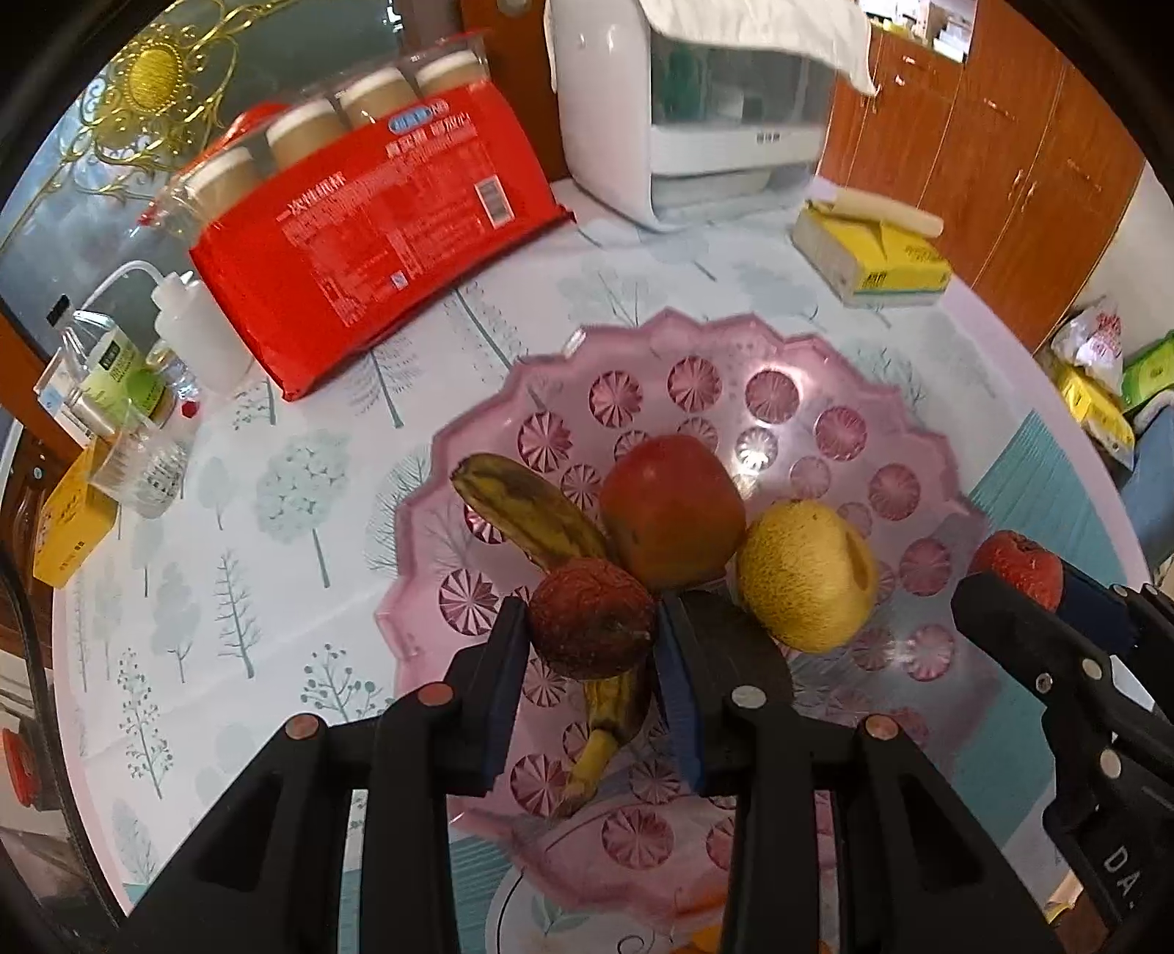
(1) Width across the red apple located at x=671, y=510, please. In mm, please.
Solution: That'd be about 59 mm.
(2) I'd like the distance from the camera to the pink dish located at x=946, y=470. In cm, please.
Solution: I'd say 17.3 cm.
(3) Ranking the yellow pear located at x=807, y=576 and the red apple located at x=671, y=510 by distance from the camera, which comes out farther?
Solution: The red apple.
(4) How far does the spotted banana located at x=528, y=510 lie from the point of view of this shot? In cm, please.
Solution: 17.9 cm.
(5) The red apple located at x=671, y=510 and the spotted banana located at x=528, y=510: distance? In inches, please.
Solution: I get 2.3 in.
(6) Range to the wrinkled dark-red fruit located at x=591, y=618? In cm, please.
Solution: I'd say 10.6 cm.
